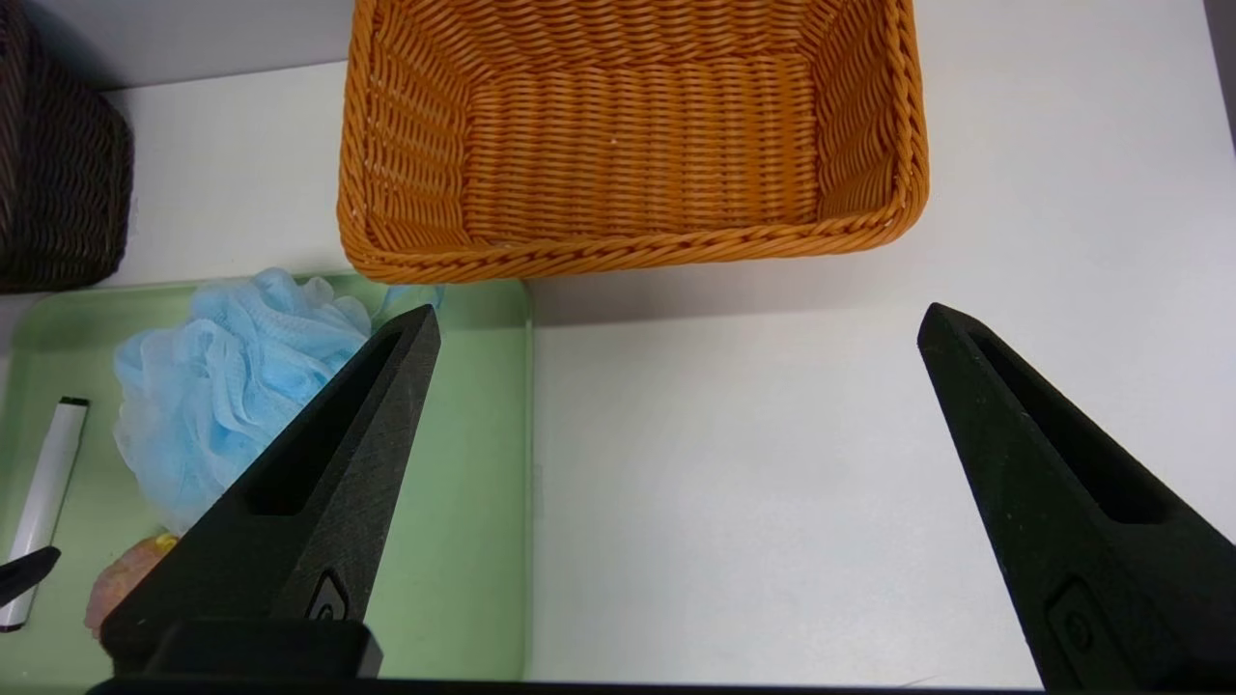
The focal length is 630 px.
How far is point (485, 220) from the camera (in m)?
0.403
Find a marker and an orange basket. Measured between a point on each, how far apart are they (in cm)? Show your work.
Marker: pixel (62, 440), depth ≈ 41.7 cm
Orange basket: pixel (585, 136), depth ≈ 40.7 cm
Offset across the image ≈ 40.5 cm
Depth offset = 41.7 - 40.7 = 1.0 cm
Straight-line distance = sqrt(offset across the image^2 + depth offset^2) = sqrt(40.5^2 + 1.0^2) = 40.5 cm
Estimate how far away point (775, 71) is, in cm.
39.1
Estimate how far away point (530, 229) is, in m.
0.398
